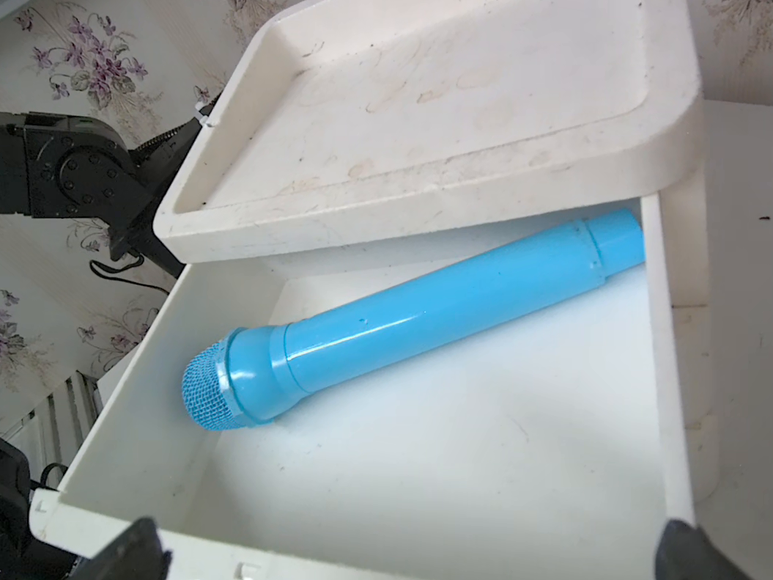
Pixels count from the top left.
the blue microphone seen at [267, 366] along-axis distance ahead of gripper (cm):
13
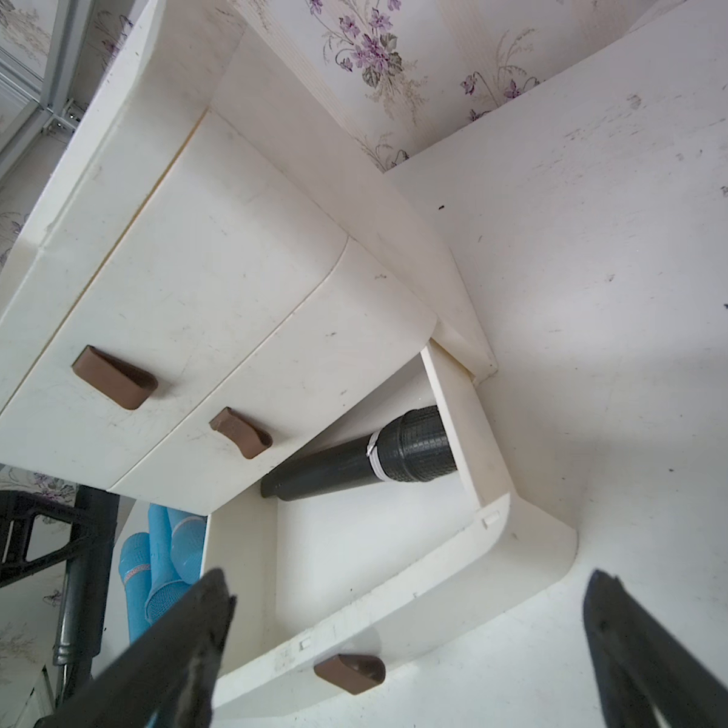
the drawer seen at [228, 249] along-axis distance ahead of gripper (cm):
13
